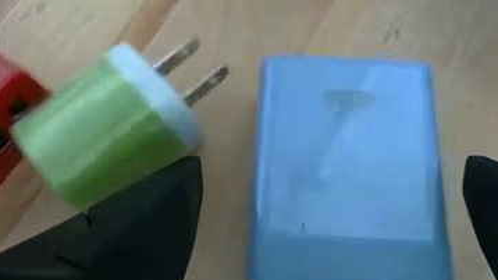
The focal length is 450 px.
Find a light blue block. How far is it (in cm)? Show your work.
Position in the image: (349, 227)
Edge pixels: (255, 170), (439, 176)
Apparent size = √((439 - 255)² + (176 - 170)²) = 184 px
Actual size ≈ 4.2 cm
Depth = focal length × actual size / apparent size = 450 × 4.2 / 184 = 10.3 cm
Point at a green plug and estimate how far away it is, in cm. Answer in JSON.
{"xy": [111, 128], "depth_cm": 10.2}
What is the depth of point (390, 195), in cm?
10.0
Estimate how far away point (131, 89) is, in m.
0.105
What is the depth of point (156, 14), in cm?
14.9
